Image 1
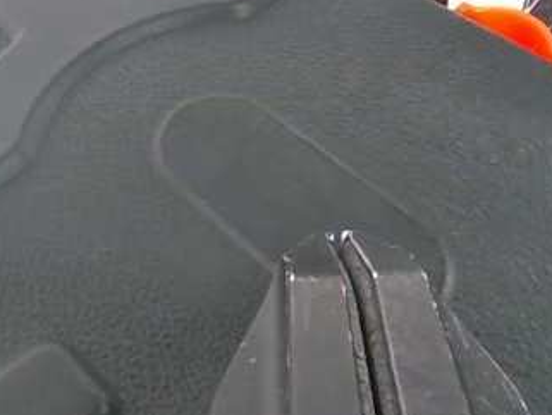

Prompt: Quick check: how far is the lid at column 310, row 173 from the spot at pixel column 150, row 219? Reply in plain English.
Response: Measured point to point, the lid at column 310, row 173 and the spot at pixel column 150, row 219 are 1.2 inches apart.

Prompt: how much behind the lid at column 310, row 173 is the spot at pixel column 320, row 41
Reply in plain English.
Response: The depth offset of the spot at pixel column 320, row 41 relative to the lid at column 310, row 173 is 0.8 inches.

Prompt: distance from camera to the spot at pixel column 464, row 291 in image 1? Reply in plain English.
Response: The spot at pixel column 464, row 291 in image 1 lies at roughly 4.2 inches from the camera.

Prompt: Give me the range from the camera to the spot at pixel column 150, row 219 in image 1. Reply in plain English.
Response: The z-distance from the camera to the spot at pixel column 150, row 219 in image 1 is 4.7 inches.

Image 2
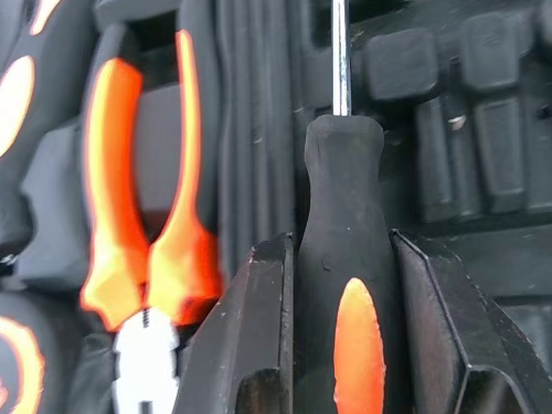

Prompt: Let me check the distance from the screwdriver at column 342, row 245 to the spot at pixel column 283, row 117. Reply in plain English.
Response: Taking depth into account, the screwdriver at column 342, row 245 and the spot at pixel column 283, row 117 are 1.7 inches apart.

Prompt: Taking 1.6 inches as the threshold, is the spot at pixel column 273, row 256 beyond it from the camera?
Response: yes

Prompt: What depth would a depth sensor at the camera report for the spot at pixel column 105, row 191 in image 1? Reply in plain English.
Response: The spot at pixel column 105, row 191 in image 1 sits 4.8 inches from the camera.

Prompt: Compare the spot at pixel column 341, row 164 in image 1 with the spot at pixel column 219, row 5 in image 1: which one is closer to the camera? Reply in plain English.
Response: Checking the spot at pixel column 341, row 164 in image 1 against the spot at pixel column 219, row 5 in image 1, the one with less depth is the spot at pixel column 341, row 164 in image 1.

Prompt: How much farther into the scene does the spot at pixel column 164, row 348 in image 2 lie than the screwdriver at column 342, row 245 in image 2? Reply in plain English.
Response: The front-to-back separation from the screwdriver at column 342, row 245 in image 2 back to the spot at pixel column 164, row 348 in image 2 is 1.2 inches.

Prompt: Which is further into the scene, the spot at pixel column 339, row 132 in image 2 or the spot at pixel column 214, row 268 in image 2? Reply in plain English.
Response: In terms of distance to the camera, between the spot at pixel column 339, row 132 in image 2 and the spot at pixel column 214, row 268 in image 2 the larger belongs to the spot at pixel column 214, row 268 in image 2.

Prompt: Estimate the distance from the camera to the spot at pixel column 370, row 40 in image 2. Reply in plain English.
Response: The estimated depth of the spot at pixel column 370, row 40 in image 2 from the camera is 4.6 inches.

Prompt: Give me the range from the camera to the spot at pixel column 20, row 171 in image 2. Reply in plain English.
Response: The image puts the spot at pixel column 20, row 171 in image 2 at a depth of 6.0 inches.

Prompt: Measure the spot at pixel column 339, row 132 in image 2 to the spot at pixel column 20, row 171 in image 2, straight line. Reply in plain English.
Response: The straight-line distance between the spot at pixel column 339, row 132 in image 2 and the spot at pixel column 20, row 171 in image 2 is 4.5 inches.

